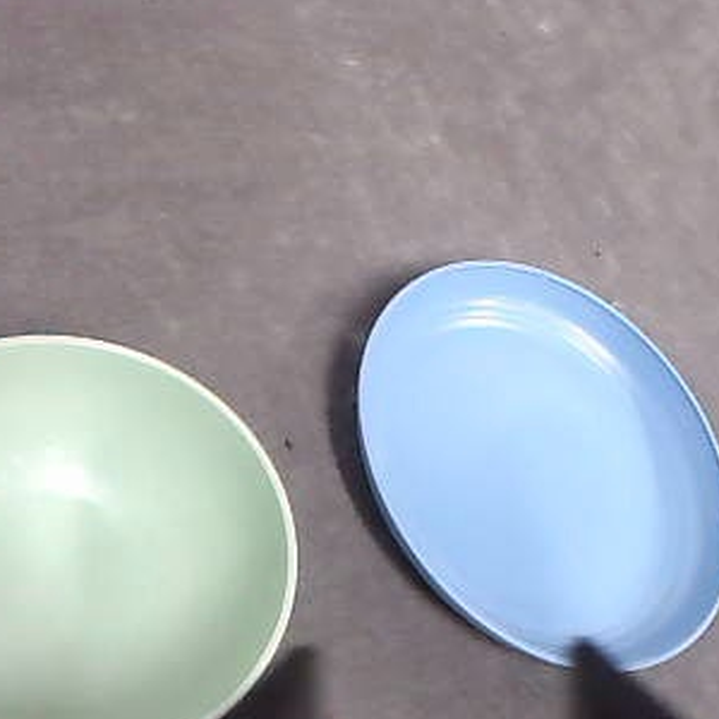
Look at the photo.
Give me the width of the blue plate near <542, 458>, please. Report lengths in cm. No need to be exact. Digits only.
20
From the camera's point of view, is the blue plate near <542, 458> or the bowl near <58, 530> farther away?
blue plate
How far would I have to move to get from the blue plate near <542, 458> to the bowl near <58, 530> in a straight line? Report lengths in cm. No need to be exact. Digits only.
22
